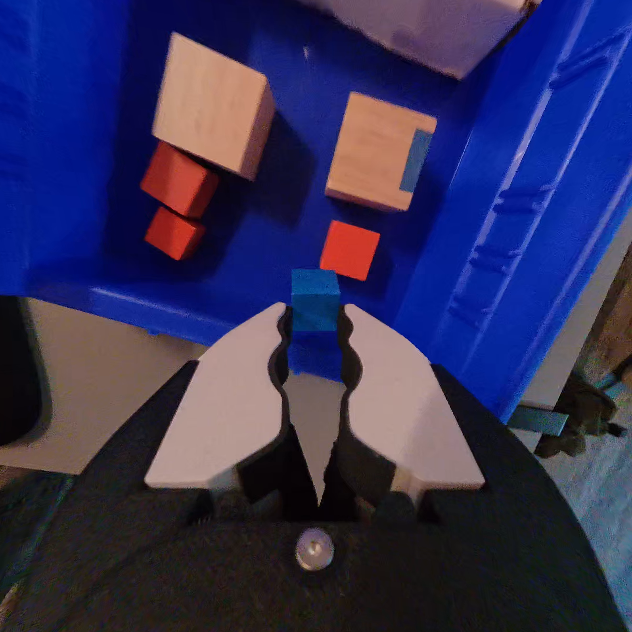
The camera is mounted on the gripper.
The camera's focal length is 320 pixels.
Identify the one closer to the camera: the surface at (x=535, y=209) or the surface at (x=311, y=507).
the surface at (x=535, y=209)
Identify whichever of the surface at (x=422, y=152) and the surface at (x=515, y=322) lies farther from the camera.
the surface at (x=422, y=152)
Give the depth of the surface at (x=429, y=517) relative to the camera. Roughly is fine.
6 cm
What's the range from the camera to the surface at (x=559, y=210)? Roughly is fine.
11 cm
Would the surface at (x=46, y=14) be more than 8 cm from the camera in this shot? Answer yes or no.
yes
